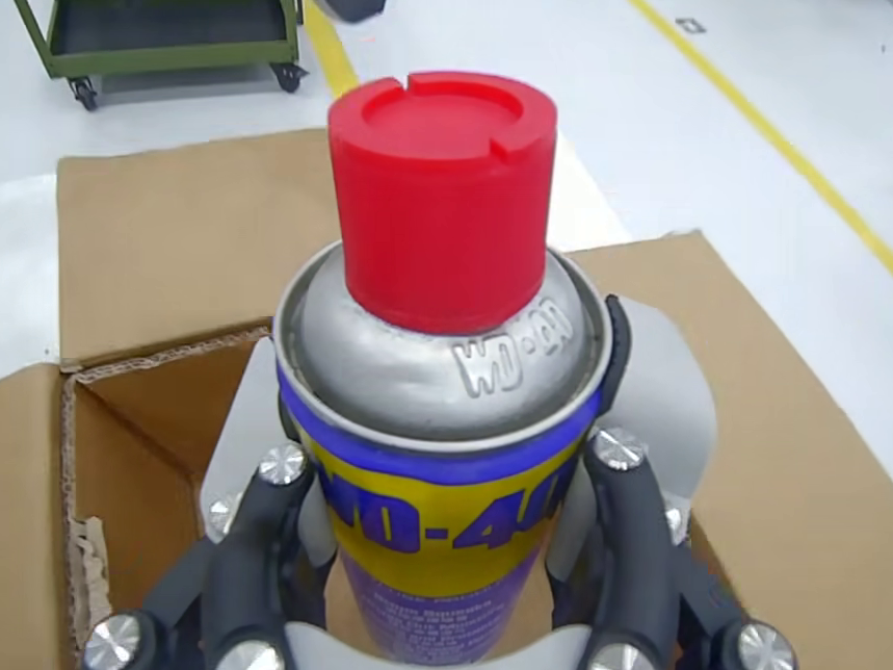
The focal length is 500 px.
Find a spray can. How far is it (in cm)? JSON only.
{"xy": [445, 352], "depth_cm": 7.9}
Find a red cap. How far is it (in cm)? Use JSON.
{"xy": [440, 164], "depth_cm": 6.2}
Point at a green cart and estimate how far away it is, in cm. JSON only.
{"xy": [237, 13], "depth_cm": 134.3}
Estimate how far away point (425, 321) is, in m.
0.077
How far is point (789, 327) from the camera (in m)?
1.287
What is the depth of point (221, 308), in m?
0.227
